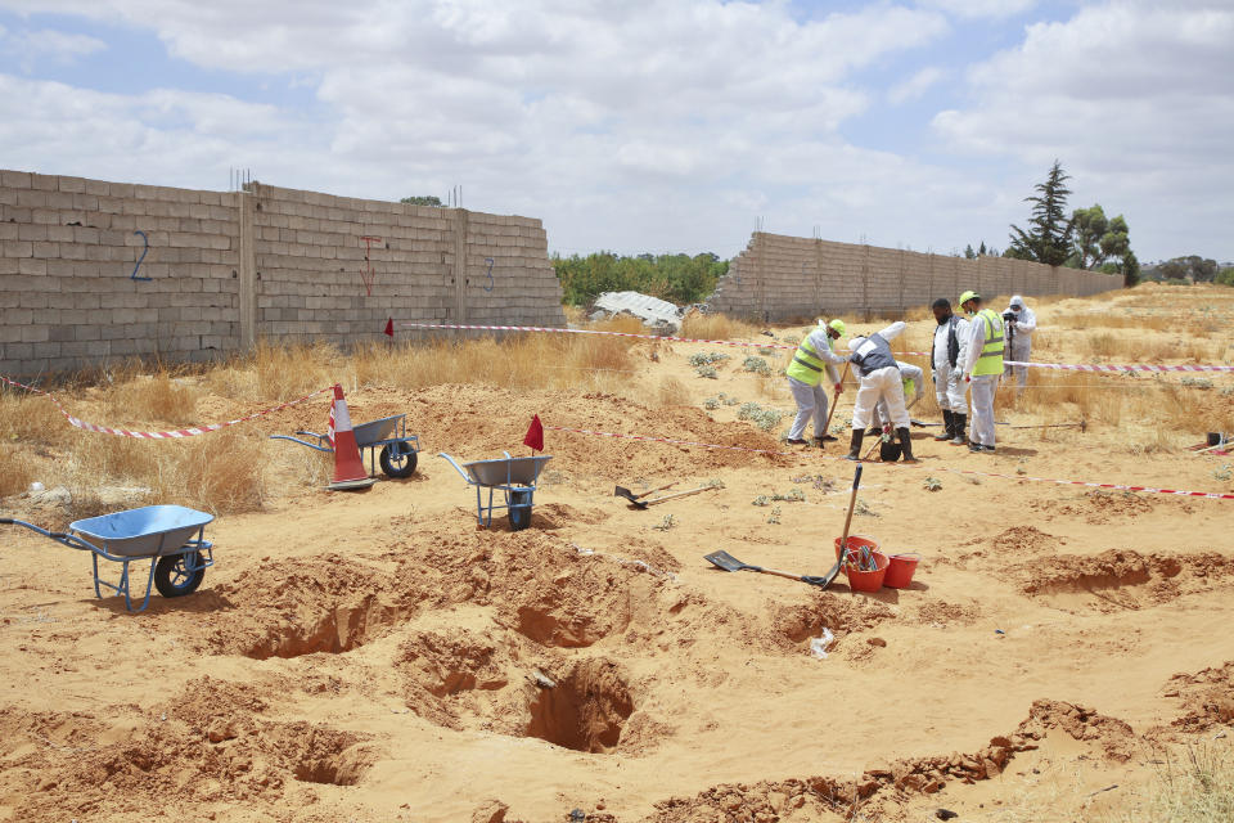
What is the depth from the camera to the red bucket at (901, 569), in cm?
670.3
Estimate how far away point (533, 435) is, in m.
7.701
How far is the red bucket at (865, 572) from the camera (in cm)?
657.8
